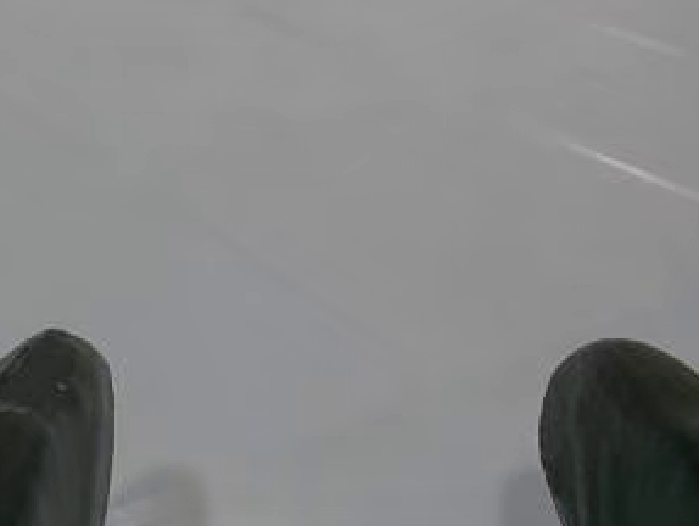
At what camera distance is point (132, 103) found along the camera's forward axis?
0.29 metres

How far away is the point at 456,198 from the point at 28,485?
0.20 m

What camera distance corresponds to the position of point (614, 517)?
0.09 m

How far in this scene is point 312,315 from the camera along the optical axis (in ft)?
0.65

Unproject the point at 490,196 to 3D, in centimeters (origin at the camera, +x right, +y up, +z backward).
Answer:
(3.5, 1.7, -25.8)

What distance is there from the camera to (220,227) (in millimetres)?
228

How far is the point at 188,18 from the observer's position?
378 mm

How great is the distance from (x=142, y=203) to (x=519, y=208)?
9.4cm

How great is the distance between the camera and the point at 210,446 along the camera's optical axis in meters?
0.16

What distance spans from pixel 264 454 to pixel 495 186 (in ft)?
0.41

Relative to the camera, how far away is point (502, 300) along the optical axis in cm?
21.1

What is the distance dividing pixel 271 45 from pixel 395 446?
0.729 ft

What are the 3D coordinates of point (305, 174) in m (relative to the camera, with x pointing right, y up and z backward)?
(-0.012, 0.023, -0.260)

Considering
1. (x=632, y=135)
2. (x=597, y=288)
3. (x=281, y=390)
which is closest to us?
(x=281, y=390)

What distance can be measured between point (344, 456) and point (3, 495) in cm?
9.9

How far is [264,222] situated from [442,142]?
0.247 ft

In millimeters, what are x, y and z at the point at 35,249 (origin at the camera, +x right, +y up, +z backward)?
(-70, 3, -211)

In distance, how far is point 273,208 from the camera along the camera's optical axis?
0.24m

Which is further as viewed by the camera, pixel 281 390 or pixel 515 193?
pixel 515 193

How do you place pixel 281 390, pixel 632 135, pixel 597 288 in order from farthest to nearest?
pixel 632 135
pixel 597 288
pixel 281 390

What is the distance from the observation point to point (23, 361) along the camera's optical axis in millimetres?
96

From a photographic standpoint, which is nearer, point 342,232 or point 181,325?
point 181,325

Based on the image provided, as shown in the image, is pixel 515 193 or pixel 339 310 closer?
pixel 339 310
